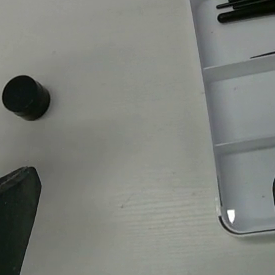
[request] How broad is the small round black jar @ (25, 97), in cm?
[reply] Just about 5.4 cm.
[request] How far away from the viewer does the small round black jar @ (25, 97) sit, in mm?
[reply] Somewhere near 436 mm.
